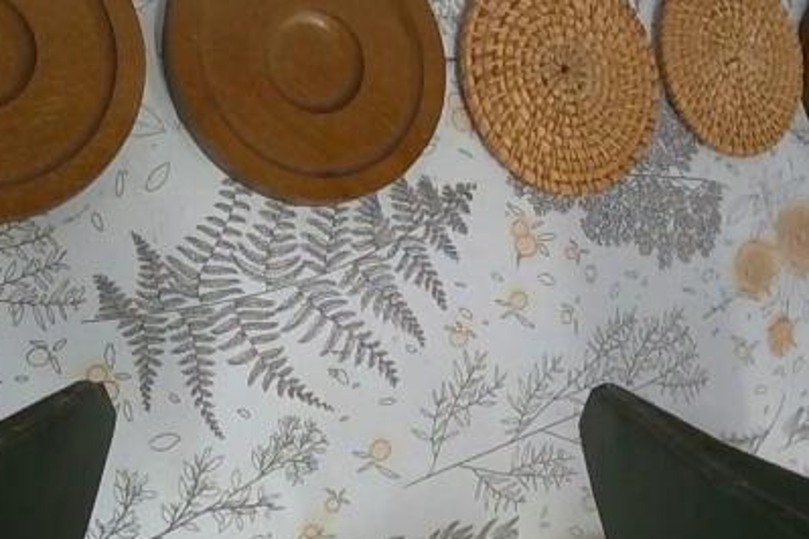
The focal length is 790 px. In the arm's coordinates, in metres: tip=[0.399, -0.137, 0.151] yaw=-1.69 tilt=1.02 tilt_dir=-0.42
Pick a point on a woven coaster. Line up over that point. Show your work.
Woven coaster: at (558, 67)
Spot straight below the gripper: (177, 381)
Offset right in the picture ≈ 0.159 m
Offset up in the picture ≈ 0.135 m
Picture right, in the arm's axes = (cos(yaw), sin(yaw)) = (cos(-1.69), sin(-1.69)) = (-0.119, -0.993)
Picture up, in the arm's axes = (-sin(yaw), cos(yaw)) = (0.993, -0.119)
Move = offset right × picture right + offset up × picture up = 0.159 × (-0.119, -0.993) + 0.135 × (0.993, -0.119) = (0.115, -0.174) m
New position = tip + move = (0.399, -0.137) + (0.115, -0.174) = (0.514, -0.311) m
Distance to move = √(0.115² + (-0.174)²) = 0.209 m
Lined up before moving (within 0.02 m)? 0.209 ≥ 0.02, so no
